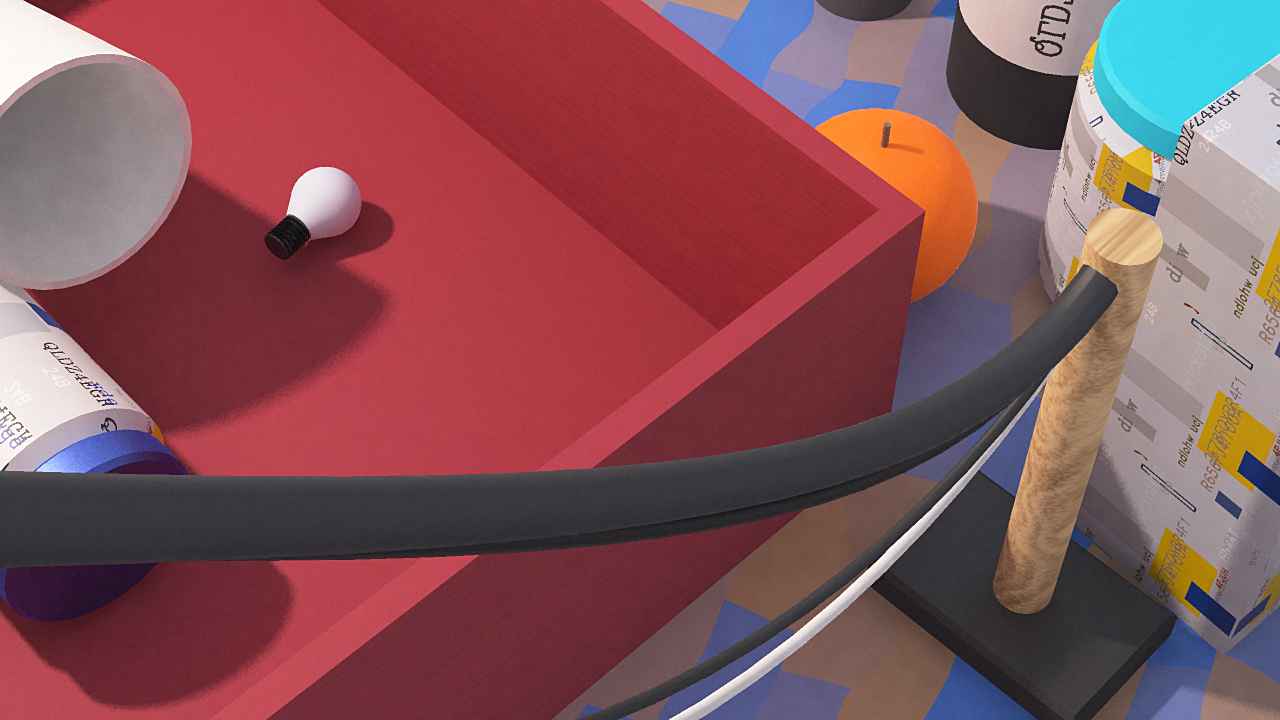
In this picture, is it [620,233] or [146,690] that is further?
[620,233]

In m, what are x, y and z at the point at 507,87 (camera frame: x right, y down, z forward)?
(-0.048, -0.099, 0.759)

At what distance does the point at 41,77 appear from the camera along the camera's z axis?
2.127ft

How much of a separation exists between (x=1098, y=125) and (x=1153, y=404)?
0.104 meters

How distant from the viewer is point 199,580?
26.76 inches

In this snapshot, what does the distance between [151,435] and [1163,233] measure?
311 millimetres

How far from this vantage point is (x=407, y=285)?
754 millimetres

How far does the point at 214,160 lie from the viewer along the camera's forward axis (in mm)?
790

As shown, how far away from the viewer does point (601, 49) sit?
69.2cm

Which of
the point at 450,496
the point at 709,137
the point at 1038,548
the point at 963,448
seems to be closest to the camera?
the point at 450,496

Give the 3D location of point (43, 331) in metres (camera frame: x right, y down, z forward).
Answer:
(-0.188, -0.009, 0.662)

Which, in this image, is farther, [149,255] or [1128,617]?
[149,255]

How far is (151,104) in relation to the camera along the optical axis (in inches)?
27.70

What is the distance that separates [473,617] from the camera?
56.9cm

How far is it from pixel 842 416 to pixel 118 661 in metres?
0.243

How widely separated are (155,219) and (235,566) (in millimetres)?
123

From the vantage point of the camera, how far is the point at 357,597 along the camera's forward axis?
67.6 centimetres
